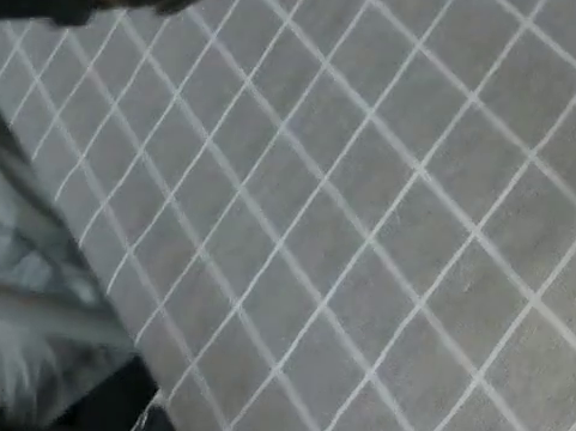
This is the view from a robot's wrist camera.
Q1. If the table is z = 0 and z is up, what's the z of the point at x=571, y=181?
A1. 0.0 centimeters.

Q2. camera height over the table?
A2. 34.4 centimeters.

